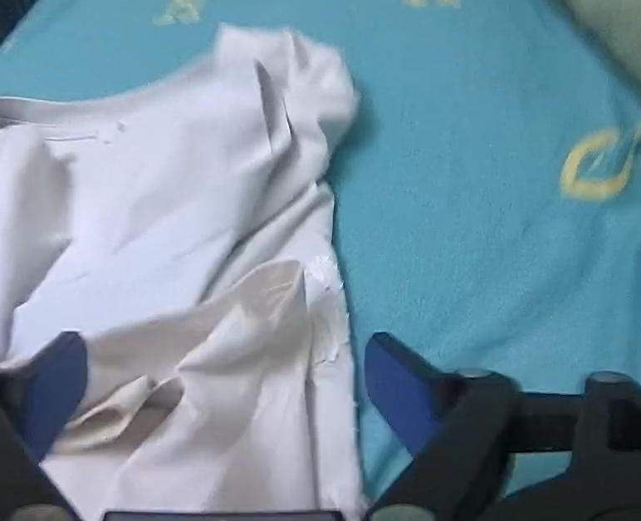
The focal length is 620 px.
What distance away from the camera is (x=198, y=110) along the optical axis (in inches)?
10.92

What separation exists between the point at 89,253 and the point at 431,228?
0.162 metres

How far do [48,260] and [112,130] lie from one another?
106 millimetres

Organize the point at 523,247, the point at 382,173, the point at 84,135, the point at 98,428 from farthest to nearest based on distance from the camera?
the point at 84,135 → the point at 382,173 → the point at 523,247 → the point at 98,428

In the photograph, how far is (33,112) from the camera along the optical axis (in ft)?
1.221

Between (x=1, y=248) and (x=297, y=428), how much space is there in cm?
16.9

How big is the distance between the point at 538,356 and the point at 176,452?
0.136 m

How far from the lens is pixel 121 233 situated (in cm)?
28.1

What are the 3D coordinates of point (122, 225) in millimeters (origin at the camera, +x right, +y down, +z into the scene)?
(-94, -16, 283)

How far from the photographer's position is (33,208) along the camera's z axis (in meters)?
0.291

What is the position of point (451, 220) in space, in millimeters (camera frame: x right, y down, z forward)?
(59, -17, 273)

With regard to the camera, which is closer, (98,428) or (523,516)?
(523,516)

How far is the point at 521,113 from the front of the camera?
312 millimetres

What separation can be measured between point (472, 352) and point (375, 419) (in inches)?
1.77

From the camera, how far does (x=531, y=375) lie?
218 mm

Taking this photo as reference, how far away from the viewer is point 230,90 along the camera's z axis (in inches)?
10.98

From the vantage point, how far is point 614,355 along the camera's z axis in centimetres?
21.6

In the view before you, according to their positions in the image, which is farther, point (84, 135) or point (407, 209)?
point (84, 135)

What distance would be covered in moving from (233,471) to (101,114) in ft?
0.876

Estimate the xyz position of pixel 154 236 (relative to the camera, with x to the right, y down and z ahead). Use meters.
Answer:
(-0.076, -0.011, 0.276)

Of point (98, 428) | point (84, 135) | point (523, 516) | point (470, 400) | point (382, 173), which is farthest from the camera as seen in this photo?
point (84, 135)

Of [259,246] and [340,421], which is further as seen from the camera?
[259,246]

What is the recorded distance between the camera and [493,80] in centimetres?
33.2
